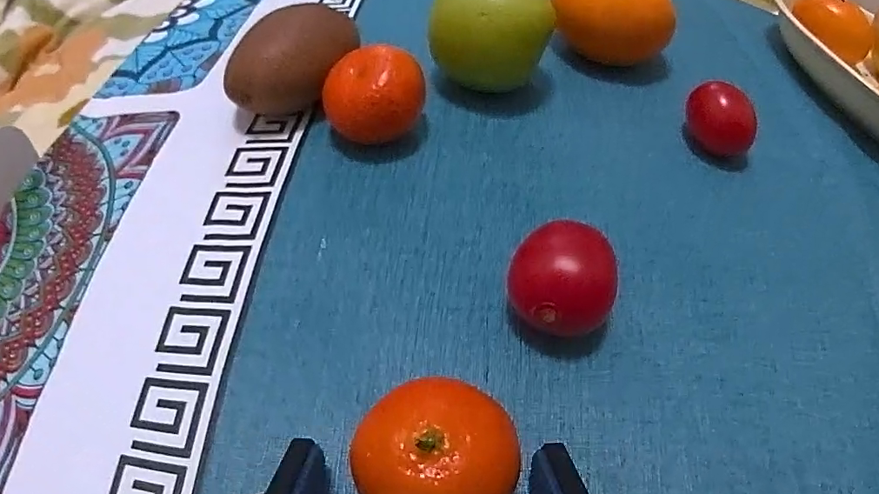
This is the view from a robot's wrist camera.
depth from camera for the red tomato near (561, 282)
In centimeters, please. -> 13.1 centimeters
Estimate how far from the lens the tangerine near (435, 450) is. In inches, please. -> 4.0 inches
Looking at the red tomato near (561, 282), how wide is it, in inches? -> 1.1 inches
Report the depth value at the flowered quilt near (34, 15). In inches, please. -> 24.6 inches
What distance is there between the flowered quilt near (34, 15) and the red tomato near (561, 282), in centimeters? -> 101.5 centimeters
